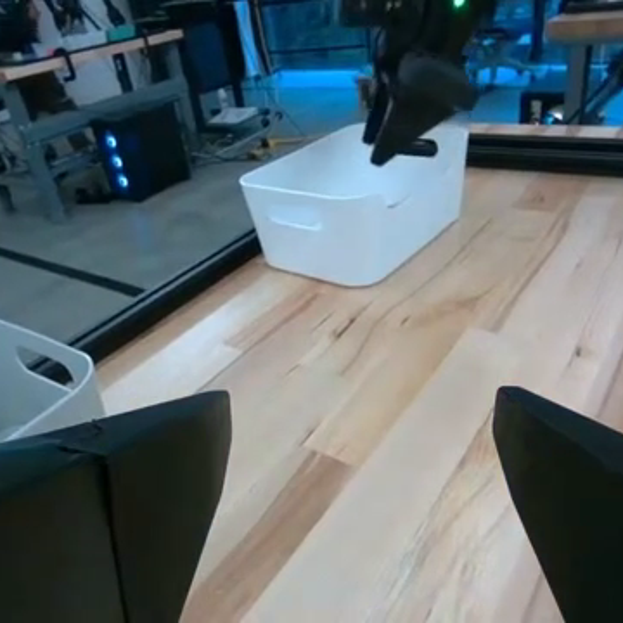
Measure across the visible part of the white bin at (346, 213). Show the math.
Actual span ≈ 20.3 cm
Opposite edges: (259, 240), (462, 170)
Apparent span = √((462 − 259)² + (240 − 170)²) = 215 px
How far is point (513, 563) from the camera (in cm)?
24.2
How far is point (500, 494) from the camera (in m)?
0.27
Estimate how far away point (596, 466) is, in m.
0.07
